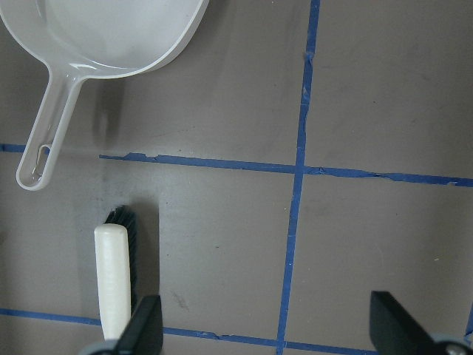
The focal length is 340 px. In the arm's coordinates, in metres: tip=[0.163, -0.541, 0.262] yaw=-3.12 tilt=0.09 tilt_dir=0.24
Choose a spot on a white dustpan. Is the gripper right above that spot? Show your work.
White dustpan: pixel (84, 40)
Spot straight below the gripper: (267, 196)
Error right in the picture: about -0.214 m
Error up in the picture: about 0.191 m
Picture right, in the arm's axes = (cos(yaw), sin(yaw)) = (cos(-3.12), sin(-3.12)) = (-1.000, -0.022)
Picture up, in the arm's axes = (-sin(yaw), cos(yaw)) = (0.022, -1.000)
Move = error right * picture right + error up * picture up = -0.214 * (-1.000, -0.022) + 0.191 * (0.022, -1.000) = (0.218, -0.186) m
Goal = tip + move = (0.163, -0.541) + (0.218, -0.186) = (0.381, -0.727) m
Distance to move = sqrt(0.218^2 + (-0.186)^2) = 0.287 m
Lined up (within 0.02 m)? 0.287 >= 0.02, so no
